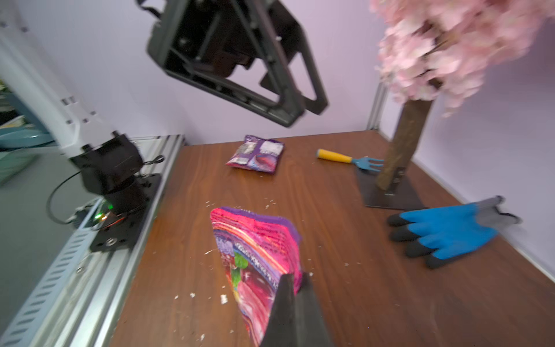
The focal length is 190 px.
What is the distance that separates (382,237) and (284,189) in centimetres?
24.6

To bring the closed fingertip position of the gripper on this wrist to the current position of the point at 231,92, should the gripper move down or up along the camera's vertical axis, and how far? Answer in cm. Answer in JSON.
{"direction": "up", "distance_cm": 10.1}

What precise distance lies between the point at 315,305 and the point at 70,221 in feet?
1.82

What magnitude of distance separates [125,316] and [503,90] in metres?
0.78

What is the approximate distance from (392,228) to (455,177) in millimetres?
258

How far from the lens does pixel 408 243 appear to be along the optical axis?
1.278 feet

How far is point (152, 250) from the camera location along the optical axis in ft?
1.22

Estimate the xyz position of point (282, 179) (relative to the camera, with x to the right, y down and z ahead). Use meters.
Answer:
(-0.007, 0.013, 0.547)

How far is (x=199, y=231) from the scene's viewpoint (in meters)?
0.41

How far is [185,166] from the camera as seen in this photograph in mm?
590

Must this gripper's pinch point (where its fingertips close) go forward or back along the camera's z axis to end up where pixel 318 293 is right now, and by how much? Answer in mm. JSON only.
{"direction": "forward", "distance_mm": 222}

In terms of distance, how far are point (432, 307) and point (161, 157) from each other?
0.66 metres

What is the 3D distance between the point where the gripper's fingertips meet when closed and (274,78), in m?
0.11

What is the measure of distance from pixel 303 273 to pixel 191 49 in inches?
5.20

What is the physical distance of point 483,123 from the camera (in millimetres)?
439

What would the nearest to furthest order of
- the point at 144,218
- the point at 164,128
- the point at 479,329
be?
the point at 479,329, the point at 144,218, the point at 164,128

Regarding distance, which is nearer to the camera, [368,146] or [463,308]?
[463,308]

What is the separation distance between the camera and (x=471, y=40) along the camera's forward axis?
0.26 meters

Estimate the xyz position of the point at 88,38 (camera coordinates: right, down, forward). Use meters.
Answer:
(-0.509, -0.328, 0.499)

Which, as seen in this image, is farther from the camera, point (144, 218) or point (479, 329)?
point (144, 218)

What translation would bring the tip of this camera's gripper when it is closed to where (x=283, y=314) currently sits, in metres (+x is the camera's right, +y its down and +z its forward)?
(-0.001, -0.004, -0.026)

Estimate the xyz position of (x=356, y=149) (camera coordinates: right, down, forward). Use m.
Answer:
(0.252, -0.083, 0.684)

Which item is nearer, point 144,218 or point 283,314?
point 283,314

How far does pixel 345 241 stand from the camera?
394mm

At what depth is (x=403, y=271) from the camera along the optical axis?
0.35 metres

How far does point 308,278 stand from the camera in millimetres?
81

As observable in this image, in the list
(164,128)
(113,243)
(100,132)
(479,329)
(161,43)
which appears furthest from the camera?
(164,128)
